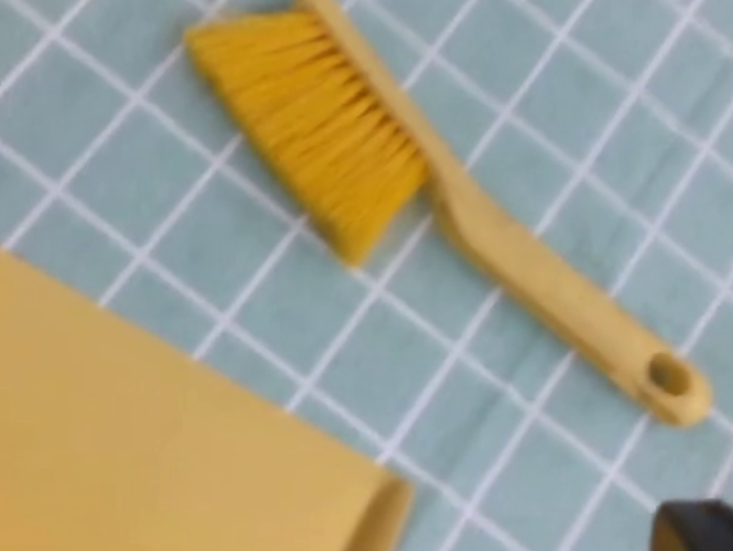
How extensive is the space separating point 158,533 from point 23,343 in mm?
83

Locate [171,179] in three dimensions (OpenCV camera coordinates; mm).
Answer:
(-74, -37, 427)

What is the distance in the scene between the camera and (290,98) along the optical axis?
0.44 metres

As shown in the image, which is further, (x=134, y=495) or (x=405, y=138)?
(x=405, y=138)

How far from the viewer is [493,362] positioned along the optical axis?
1.467ft

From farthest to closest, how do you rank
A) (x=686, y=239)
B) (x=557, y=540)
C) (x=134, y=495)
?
(x=686, y=239) → (x=557, y=540) → (x=134, y=495)

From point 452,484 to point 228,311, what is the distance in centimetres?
10.8

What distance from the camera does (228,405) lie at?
412mm

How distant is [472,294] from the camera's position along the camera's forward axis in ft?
1.48

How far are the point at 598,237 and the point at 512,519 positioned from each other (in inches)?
4.82

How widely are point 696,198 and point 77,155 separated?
25.9 cm

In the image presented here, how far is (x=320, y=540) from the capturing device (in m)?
0.41

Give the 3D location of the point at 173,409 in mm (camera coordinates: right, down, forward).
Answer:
(-70, 49, 406)

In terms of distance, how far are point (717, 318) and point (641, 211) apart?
2.14 inches

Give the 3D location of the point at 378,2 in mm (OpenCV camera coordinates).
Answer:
(5, -113, 469)

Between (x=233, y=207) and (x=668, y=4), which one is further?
(x=668, y=4)

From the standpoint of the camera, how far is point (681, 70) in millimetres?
503

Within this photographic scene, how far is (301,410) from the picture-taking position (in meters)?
0.42

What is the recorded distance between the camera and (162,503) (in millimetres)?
398

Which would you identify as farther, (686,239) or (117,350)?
(686,239)

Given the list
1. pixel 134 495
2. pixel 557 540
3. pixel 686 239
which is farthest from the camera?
pixel 686 239

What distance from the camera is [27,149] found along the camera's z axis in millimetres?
414

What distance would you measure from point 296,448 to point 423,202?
112 mm
